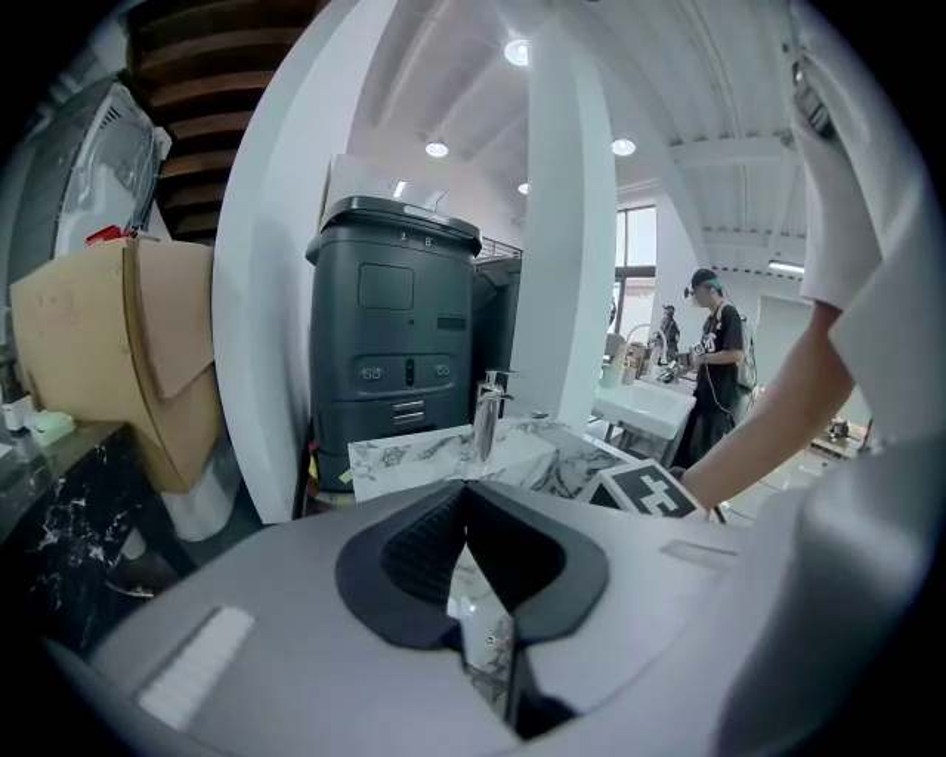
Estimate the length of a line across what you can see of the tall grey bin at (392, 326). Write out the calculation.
Actual size ~ 52.0 cm
Opposite edges: (311, 345), (472, 345)
Apparent size = 472 - 311 = 161 px
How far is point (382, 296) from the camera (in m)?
0.580
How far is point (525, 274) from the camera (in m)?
0.695
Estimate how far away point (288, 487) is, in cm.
56.7
